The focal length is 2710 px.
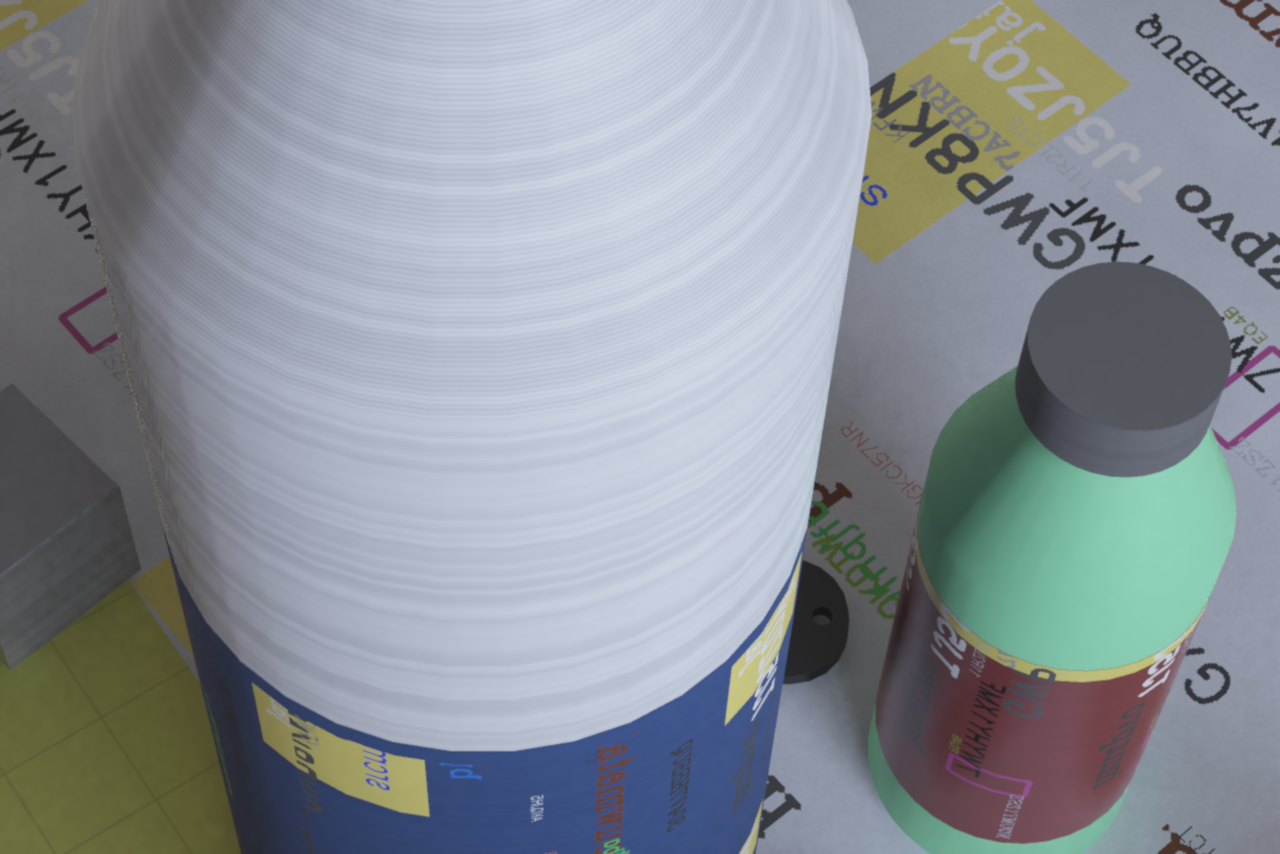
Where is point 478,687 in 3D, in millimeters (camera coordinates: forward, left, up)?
(326, 19, -31)

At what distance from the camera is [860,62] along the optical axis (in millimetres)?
300

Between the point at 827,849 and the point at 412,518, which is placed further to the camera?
the point at 827,849

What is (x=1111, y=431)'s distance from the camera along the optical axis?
0.391 meters

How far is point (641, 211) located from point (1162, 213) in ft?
1.105

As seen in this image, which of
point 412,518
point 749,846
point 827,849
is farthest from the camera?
point 827,849

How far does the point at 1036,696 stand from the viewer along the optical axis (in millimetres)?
441

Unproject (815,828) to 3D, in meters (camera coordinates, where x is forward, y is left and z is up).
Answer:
(0.506, -0.033, -0.075)

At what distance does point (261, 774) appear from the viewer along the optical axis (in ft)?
1.236

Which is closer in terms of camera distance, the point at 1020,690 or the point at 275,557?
the point at 275,557

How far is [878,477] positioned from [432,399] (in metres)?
0.282

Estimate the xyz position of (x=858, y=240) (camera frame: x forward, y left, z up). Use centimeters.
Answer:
(57.9, -4.7, 4.0)

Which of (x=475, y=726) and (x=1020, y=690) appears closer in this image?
(x=475, y=726)

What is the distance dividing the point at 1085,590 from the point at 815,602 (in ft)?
0.385

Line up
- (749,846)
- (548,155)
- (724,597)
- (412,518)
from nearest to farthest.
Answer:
(548,155), (412,518), (724,597), (749,846)

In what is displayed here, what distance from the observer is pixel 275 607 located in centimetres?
32.4

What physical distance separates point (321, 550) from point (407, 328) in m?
0.043

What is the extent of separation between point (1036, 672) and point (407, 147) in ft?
0.671

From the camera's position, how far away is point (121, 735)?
0.511m

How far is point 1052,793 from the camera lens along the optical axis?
1.547ft

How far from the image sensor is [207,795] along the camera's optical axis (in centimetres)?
50.5

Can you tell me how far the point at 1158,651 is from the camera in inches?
17.09

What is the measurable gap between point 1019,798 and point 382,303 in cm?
23.6
